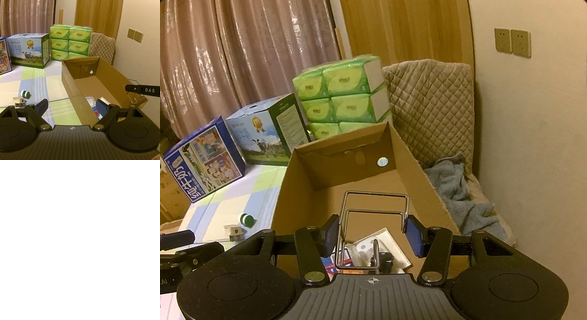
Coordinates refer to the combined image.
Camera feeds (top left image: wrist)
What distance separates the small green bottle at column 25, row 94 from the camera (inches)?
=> That's 13 in.
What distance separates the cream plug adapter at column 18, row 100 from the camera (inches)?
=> That's 12 in.
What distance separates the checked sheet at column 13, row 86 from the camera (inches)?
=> That's 15 in.
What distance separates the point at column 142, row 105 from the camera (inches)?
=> That's 10 in.
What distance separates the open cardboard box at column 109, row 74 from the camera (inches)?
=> That's 18 in.
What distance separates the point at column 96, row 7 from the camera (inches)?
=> That's 23 in.
